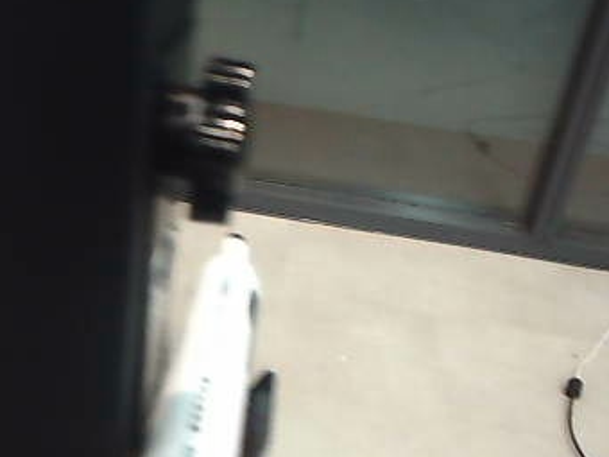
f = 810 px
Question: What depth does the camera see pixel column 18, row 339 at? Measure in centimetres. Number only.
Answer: 10.6

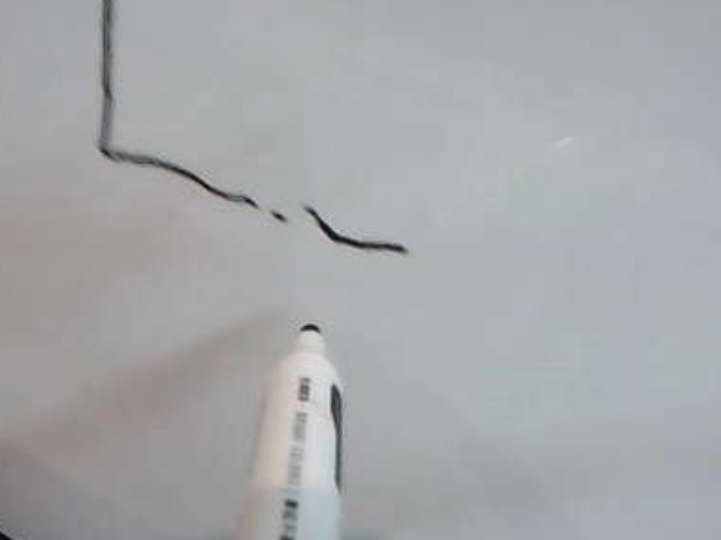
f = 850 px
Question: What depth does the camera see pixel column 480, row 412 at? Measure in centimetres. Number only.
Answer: 20.6

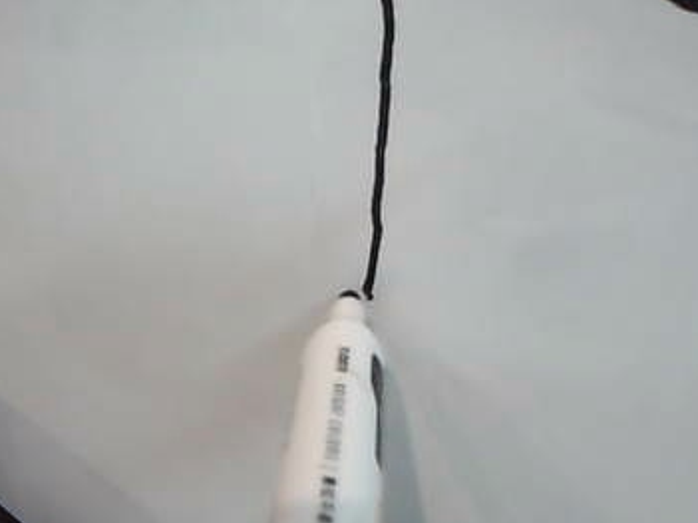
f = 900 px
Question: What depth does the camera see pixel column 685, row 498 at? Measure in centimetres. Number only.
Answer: 15.5

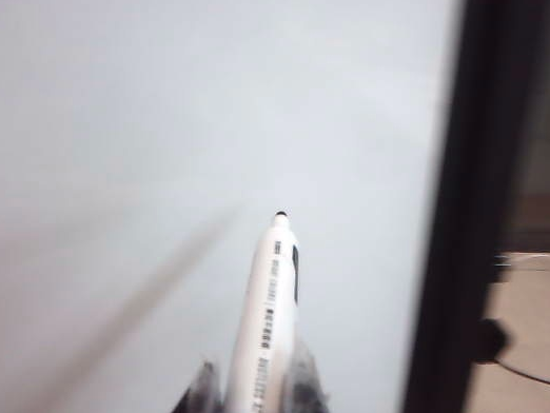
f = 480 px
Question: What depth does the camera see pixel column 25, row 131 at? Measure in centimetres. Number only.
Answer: 22.8

